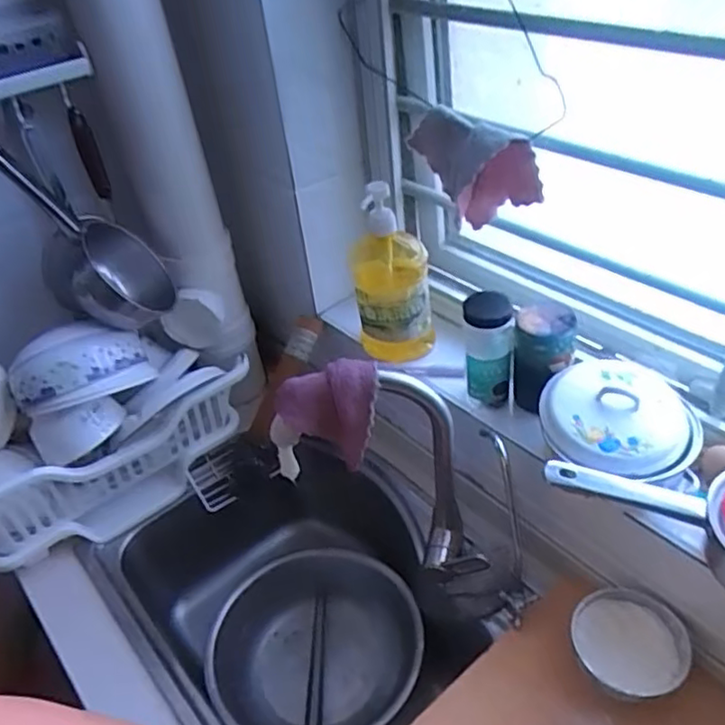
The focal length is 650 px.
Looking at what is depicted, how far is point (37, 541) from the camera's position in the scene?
925 millimetres

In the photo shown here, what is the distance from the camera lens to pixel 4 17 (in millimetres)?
803

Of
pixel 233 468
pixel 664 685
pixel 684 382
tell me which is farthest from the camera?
pixel 233 468

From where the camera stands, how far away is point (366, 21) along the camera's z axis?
0.814 metres

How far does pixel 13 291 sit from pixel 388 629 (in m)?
0.760

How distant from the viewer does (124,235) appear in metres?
0.948

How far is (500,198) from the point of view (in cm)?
78.2

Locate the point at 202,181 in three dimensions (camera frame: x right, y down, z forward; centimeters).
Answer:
(-26.9, -30.4, 110.8)

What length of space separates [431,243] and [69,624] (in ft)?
2.540

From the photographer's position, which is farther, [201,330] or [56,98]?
[201,330]

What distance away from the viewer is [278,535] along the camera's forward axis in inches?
44.50

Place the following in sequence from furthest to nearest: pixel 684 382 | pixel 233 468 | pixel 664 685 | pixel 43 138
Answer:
pixel 233 468
pixel 43 138
pixel 684 382
pixel 664 685

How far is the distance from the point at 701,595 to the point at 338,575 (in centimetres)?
53.6

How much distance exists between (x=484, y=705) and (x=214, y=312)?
0.666m

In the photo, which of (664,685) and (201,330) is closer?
(664,685)

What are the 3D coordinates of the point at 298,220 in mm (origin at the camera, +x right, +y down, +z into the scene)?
(-103, -229, 1062)

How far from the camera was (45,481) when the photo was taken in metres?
0.877

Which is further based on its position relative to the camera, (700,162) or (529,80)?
(700,162)

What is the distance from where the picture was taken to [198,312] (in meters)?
1.024

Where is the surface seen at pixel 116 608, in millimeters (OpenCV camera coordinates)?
(-358, 358, 948)

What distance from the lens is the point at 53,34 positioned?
84.2 centimetres

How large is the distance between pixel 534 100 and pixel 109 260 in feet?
1.986

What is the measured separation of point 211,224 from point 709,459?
0.885 metres
